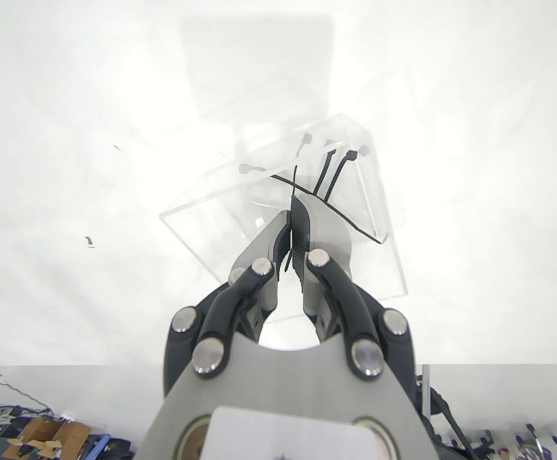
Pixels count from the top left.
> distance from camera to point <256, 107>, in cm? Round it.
Somewhere near 10 cm.
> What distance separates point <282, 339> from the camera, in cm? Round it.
I'd say 25 cm.
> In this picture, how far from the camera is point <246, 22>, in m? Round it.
0.08 m, roughly.
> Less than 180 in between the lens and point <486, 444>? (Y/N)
Y
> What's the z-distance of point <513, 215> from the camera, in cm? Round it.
I'd say 13 cm.
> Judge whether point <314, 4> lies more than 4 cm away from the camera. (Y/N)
Y
